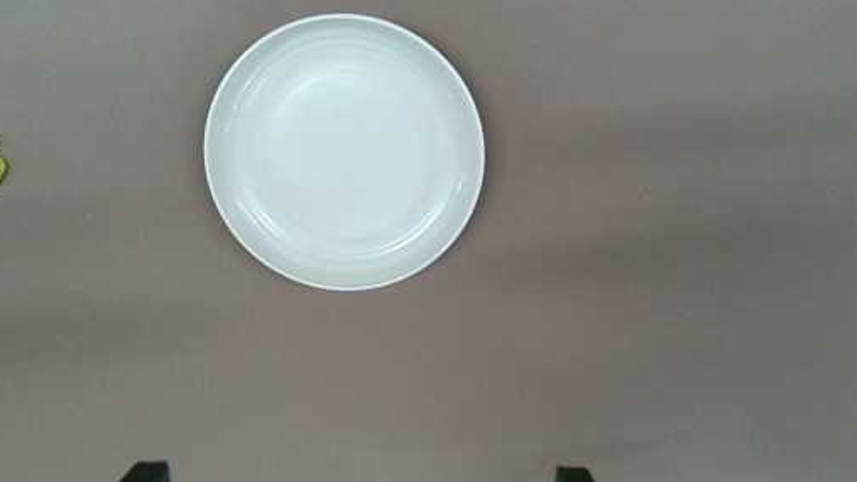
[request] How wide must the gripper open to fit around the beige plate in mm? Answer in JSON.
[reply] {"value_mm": 198}
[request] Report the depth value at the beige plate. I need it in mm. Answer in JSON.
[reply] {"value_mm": 482}
